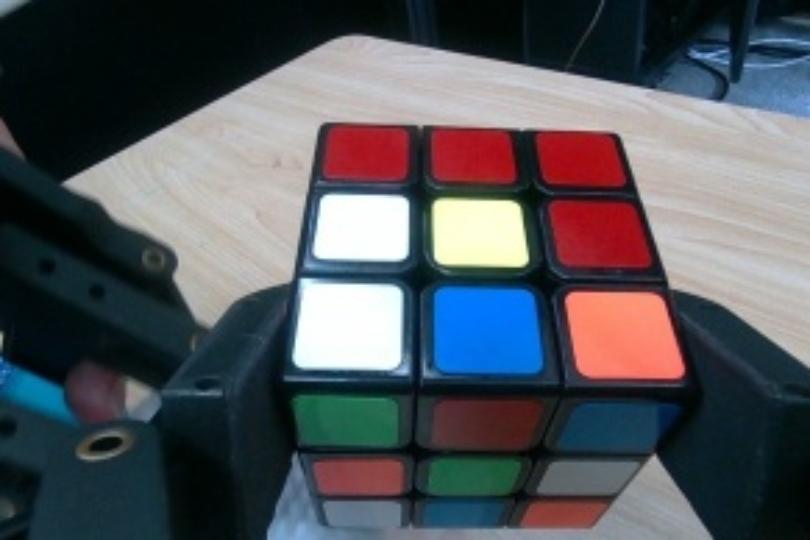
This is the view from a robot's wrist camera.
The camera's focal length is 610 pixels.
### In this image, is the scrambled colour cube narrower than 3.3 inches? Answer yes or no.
yes

